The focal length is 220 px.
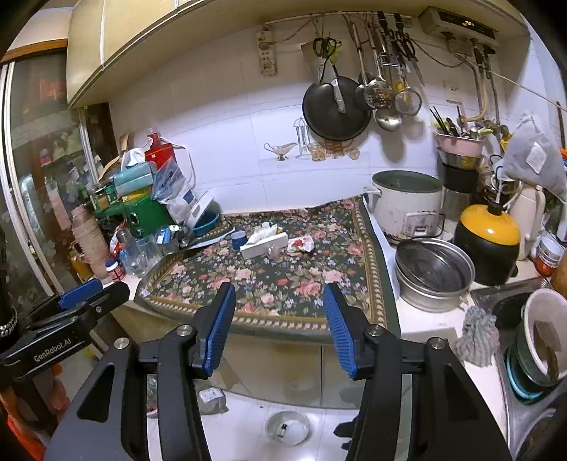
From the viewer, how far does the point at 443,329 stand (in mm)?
316

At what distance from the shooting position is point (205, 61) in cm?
62.4

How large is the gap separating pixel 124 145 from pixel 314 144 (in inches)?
34.96

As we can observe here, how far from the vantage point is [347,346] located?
72mm

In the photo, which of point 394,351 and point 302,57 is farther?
point 302,57

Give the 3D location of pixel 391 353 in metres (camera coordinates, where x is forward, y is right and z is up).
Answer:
(0.061, 0.040, -0.042)

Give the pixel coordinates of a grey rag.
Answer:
(476, 335)

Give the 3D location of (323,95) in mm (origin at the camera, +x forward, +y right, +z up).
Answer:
(563, 145, 428)

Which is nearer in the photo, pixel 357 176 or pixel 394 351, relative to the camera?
pixel 394 351

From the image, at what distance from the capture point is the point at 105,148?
0.87 m

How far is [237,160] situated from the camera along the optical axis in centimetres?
82.0

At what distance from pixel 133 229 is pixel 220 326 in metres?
0.81

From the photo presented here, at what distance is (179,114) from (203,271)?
0.67 m

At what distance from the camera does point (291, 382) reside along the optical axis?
60.7 centimetres

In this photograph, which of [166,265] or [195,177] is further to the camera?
[195,177]

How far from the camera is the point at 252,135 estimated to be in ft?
2.48

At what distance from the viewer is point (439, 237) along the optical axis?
0.51m

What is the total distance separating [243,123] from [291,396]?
1104 millimetres
